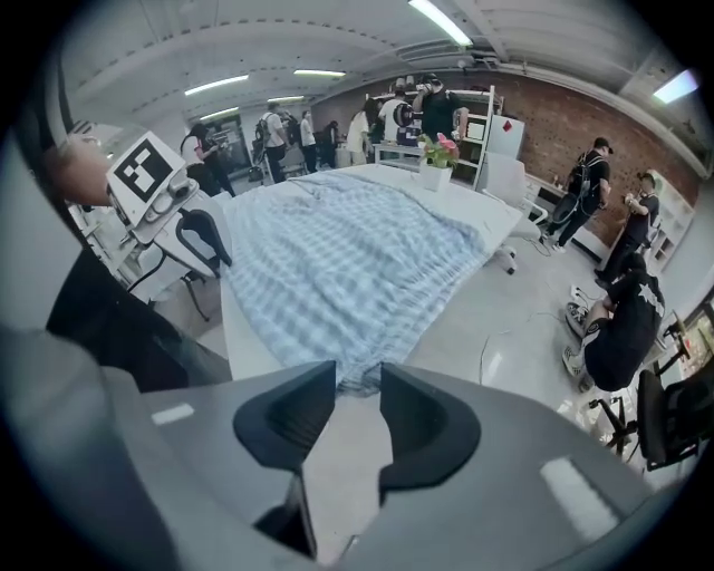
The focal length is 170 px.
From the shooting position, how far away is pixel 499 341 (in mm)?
843

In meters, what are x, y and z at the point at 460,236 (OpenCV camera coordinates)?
(0.150, -0.067, 0.230)

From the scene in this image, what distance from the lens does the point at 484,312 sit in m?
0.996

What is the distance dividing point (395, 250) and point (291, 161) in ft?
10.989

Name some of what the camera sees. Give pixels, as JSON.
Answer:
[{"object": "brick wall", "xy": [552, 112]}]

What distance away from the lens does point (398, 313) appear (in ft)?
0.524

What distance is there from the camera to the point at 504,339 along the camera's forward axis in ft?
2.775

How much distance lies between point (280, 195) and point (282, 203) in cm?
8.4

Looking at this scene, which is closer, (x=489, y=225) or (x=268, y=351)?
(x=268, y=351)

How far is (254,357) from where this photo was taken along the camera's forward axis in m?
0.131

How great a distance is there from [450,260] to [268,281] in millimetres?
231

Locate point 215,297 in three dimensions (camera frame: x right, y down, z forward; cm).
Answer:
(-121.7, 13.7, 113.8)

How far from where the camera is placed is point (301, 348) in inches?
5.43

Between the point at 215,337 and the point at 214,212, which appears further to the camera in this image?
the point at 215,337

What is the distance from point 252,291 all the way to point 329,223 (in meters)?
0.175

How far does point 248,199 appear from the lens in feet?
1.545

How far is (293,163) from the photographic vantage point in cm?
253.4

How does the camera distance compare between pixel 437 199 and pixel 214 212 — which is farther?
pixel 437 199
